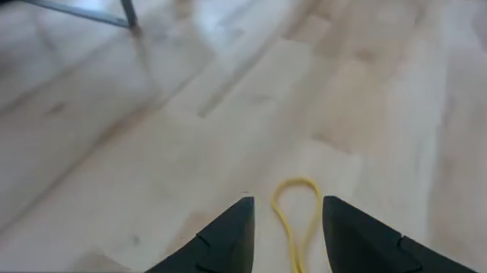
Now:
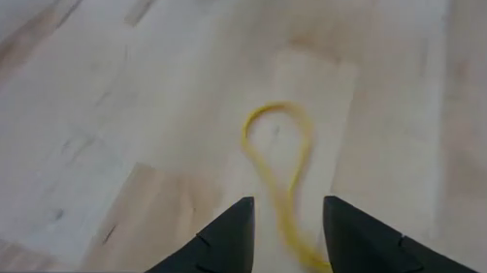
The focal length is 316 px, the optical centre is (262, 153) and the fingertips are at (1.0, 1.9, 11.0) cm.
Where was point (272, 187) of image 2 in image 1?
[290, 238]
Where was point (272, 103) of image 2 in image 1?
[297, 177]
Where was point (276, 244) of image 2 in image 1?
out of view
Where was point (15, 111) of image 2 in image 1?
[116, 168]
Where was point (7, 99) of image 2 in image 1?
[112, 159]
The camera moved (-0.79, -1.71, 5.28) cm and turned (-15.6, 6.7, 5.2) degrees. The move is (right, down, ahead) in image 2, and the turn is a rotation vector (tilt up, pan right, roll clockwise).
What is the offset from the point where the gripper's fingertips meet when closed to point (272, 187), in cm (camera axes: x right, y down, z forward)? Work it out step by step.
Match in image 1: (290, 238)
Lens distortion: small
Corrected for the turn = (290, 238) rotated by (15.6, -6.7, -5.2) degrees = (256, 149)
Shift in y = 149 - 187 = -38 px
Pixels from centre = 149 - 153 = -4 px
Depth = (focal length * move down - pixels from centre * move ahead) / shift = (316 * (-1.71) - (-4) * 5.28) / (-38) = (-540.36 - (-21.12)) / (-38) = -519.24 / (-38) = 13.7 cm
Right of the camera = (x - centre x) * depth / focal length = (272 - 262) * 13.7 / 316 = 0.4 cm
Down from the camera = (y - centre y) * depth / focal length = (187 - 153) * 13.7 / 316 = 1.5 cm
Offset = (right, down, depth) - fingertips = (0.4, 1.5, 13.7) - (1.0, 1.9, 11.0) = (-0.6, -0.4, 2.7) cm
Is that point where the fingertips would close? no
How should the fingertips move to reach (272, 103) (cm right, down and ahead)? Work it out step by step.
Match in image 1: (297, 177)
Lens distortion: small
Corrected for the turn = (297, 177) rotated by (15.6, -6.7, -5.2) degrees = (258, 89)
Shift in x = 258 - 272 = -14 px
Pixels from centre = 258 - 262 = -4 px
Depth = (focal length * move right - pixels from centre * move ahead) / shift = (316 * (-0.79) - (-4) * 5.28) / (-14) = (-249.64 - (-21.12)) / (-14) = -228.52 / (-14) = 16.3 cm
Right of the camera = (x - centre x) * depth / focal length = (272 - 262) * 16.3 / 316 = 0.5 cm
Down from the camera = (y - centre y) * depth / focal length = (103 - 153) * 16.3 / 316 = -2.6 cm
Offset = (right, down, depth) - fingertips = (0.5, -2.6, 16.3) - (1.0, 1.9, 11.0) = (-0.5, -4.5, 5.3) cm
Is that point where the fingertips would close? no
